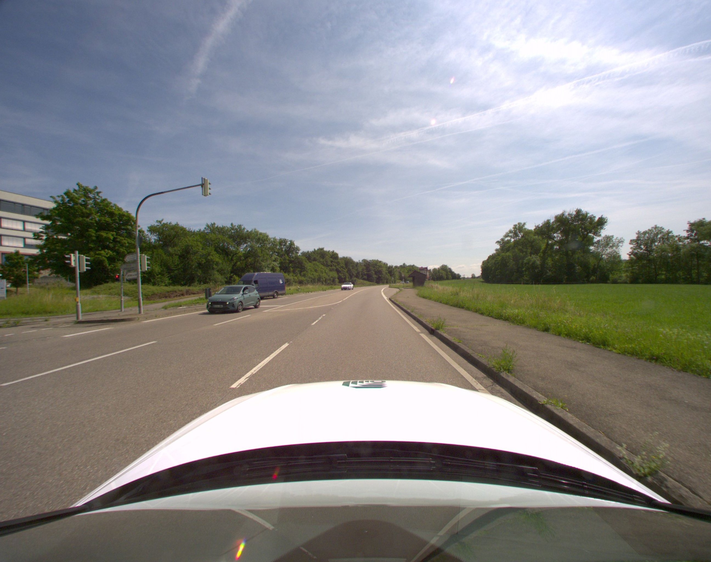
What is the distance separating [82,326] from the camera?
11.1m

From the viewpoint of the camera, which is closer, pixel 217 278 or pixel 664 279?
pixel 217 278

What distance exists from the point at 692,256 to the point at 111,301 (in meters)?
110

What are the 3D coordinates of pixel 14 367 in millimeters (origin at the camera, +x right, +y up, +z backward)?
(-6673, -1681, -5135)

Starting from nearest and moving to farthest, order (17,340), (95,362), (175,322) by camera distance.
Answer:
(95,362), (17,340), (175,322)

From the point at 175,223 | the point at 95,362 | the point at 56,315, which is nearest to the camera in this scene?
the point at 95,362

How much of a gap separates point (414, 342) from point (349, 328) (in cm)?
272

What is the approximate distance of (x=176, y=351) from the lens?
6013 millimetres

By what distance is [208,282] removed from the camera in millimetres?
38696

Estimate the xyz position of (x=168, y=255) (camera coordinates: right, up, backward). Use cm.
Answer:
(-2611, 320, -3608)

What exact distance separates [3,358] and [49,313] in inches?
845

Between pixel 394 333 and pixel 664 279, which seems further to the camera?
pixel 664 279

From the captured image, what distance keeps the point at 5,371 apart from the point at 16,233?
314 ft

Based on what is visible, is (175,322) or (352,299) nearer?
(175,322)

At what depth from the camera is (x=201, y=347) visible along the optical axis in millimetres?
6550

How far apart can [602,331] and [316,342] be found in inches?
241

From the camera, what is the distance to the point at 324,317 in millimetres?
11735

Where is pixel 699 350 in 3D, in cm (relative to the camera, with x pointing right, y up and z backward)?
(490, -102, -384)

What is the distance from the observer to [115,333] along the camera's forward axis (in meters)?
8.77

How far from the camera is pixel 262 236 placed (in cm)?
5107

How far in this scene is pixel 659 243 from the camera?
74016 millimetres

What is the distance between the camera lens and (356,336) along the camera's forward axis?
7456 millimetres

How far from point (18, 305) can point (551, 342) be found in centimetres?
3437
